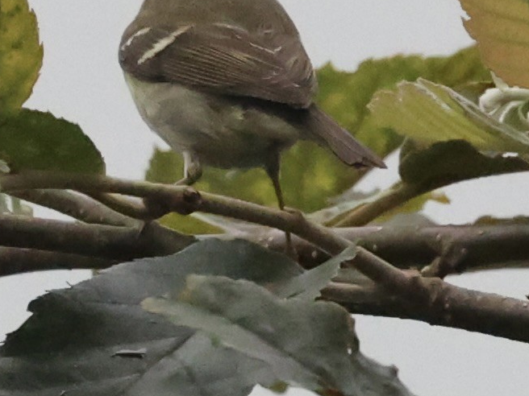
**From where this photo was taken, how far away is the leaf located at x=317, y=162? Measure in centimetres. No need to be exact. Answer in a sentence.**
The leaf located at x=317, y=162 lies at roughly 45 centimetres from the camera.

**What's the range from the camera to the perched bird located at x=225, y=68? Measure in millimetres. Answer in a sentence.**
From the lens, the perched bird located at x=225, y=68 is about 526 millimetres away.

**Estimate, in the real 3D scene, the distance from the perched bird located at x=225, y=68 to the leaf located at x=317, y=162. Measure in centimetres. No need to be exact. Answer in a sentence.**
The real-world distance between the perched bird located at x=225, y=68 and the leaf located at x=317, y=162 is approximately 8 centimetres.

